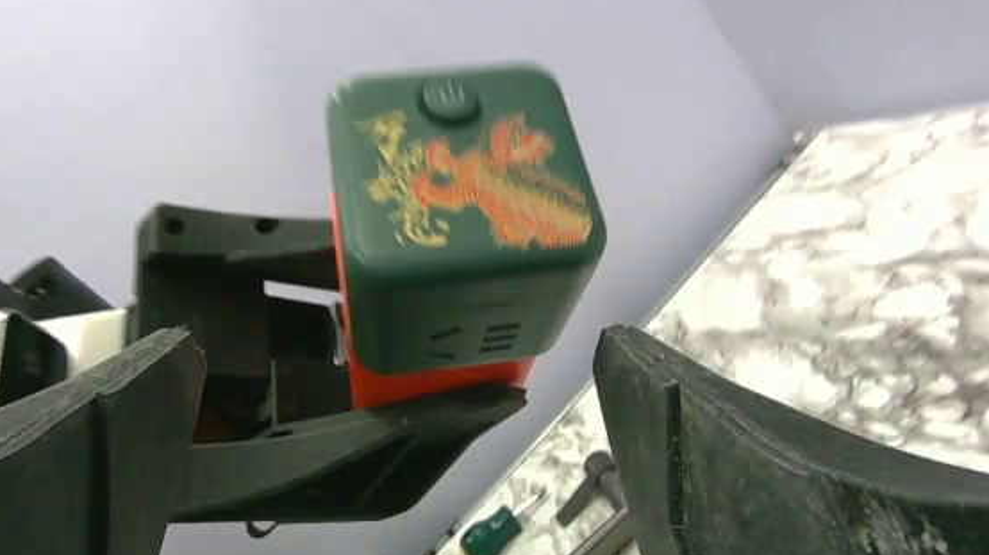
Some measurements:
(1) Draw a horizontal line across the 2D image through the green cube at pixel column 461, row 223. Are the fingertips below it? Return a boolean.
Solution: true
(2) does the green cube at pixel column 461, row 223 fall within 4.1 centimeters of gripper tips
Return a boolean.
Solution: true
